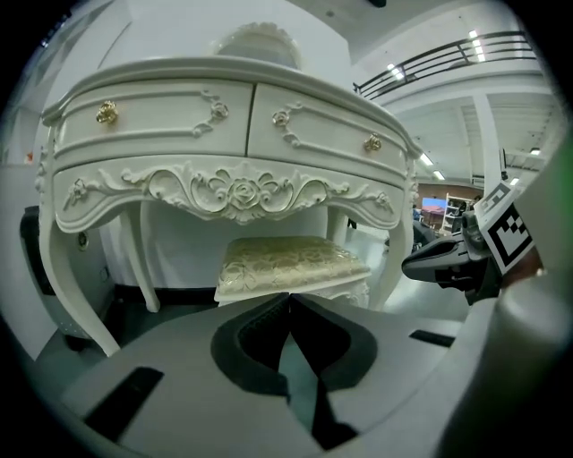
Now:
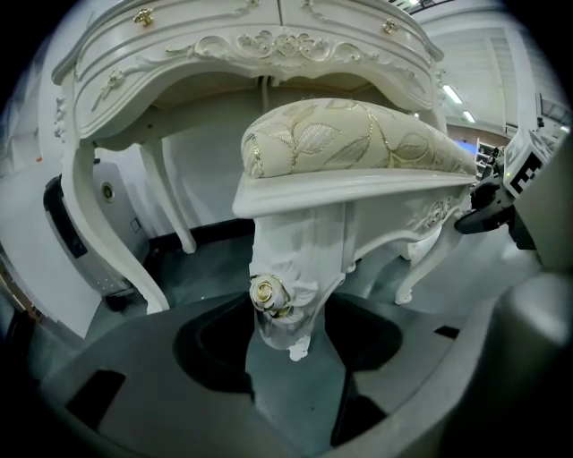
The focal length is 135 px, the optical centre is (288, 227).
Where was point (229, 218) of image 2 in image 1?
[197, 287]
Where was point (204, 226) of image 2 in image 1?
[170, 289]
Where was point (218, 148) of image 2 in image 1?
[194, 221]
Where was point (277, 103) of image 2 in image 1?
hidden
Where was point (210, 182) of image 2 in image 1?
[182, 251]
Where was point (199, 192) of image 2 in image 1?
[169, 257]
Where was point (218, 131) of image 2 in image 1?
hidden
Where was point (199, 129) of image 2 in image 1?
hidden
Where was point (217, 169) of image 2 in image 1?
[190, 240]
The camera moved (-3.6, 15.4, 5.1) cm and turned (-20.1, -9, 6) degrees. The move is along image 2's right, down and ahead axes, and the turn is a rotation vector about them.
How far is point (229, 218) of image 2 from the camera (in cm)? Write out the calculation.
Same point in image 1: (197, 287)
Lens distortion: too large to triangulate
Estimated depth ≈ 64.9 cm
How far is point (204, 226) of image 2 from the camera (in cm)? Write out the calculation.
Same point in image 1: (170, 289)
Lens distortion: too large to triangulate
Estimated depth ≈ 62.8 cm
